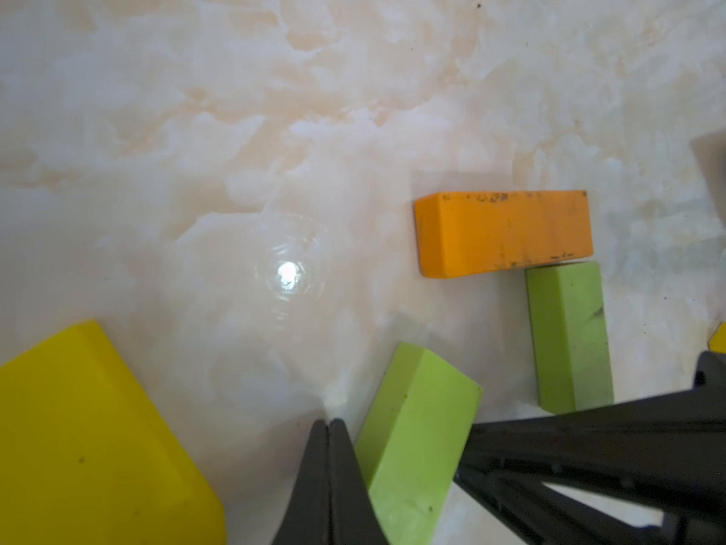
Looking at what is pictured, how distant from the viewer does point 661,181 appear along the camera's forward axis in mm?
212

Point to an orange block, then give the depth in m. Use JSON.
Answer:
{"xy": [502, 231], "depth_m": 0.120}

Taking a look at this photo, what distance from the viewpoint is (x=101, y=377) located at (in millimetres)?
60

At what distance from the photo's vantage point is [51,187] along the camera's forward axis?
0.067 m

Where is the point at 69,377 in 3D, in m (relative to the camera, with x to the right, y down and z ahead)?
(-0.061, 0.021, 0.058)

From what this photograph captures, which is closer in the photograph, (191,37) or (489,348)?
(191,37)

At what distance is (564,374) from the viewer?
137 millimetres

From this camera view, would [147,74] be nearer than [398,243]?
Yes

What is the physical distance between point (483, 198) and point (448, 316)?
4.4 centimetres

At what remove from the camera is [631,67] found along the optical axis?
20.2cm

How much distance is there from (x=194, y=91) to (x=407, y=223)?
0.080m

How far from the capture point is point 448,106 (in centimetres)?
13.0

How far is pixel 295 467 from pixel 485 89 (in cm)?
15.9

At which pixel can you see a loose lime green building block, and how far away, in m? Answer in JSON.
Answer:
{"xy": [411, 424], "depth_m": 0.093}

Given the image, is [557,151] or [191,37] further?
[557,151]

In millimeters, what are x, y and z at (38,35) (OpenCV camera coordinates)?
(-81, -55, 66)

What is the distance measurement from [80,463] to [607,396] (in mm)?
188

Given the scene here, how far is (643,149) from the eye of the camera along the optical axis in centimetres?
20.4

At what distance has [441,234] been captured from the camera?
0.353ft
